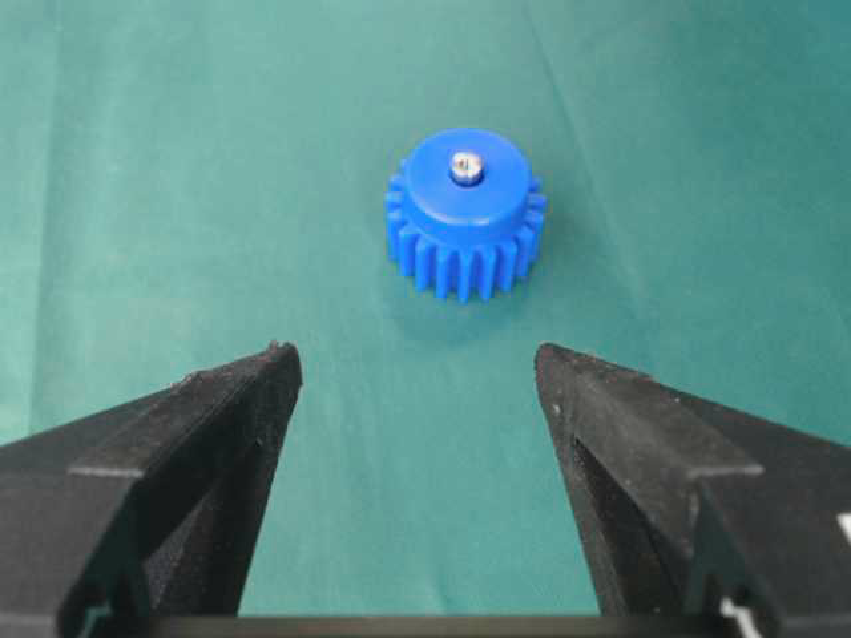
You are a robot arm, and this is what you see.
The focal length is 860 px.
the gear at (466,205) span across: 6 cm
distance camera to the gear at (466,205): 33 cm
